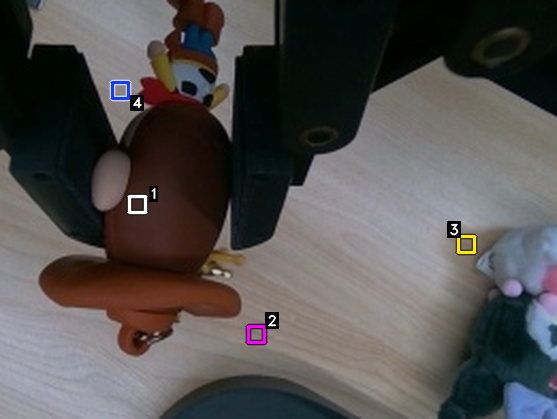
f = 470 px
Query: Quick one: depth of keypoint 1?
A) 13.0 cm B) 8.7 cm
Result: B
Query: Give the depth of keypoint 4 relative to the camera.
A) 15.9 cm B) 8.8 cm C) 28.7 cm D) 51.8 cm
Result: C
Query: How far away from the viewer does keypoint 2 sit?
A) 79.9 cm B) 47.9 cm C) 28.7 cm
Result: C
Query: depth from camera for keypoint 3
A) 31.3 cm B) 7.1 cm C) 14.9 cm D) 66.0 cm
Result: A
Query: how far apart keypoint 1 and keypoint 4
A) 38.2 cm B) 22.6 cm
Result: B
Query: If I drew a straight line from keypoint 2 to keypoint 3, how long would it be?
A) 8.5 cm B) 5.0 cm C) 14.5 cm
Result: C
